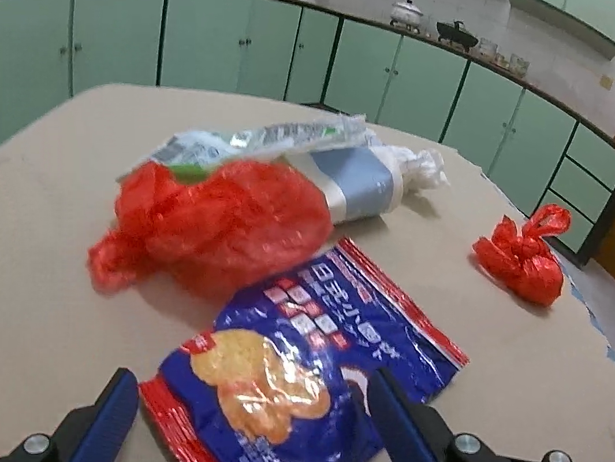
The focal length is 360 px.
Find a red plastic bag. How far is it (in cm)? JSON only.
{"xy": [253, 221], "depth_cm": 14.3}
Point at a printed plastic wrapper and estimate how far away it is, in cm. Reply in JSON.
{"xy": [259, 409], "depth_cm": 11.9}
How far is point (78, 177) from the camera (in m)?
0.239
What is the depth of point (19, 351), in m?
0.132
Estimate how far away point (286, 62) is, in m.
1.893
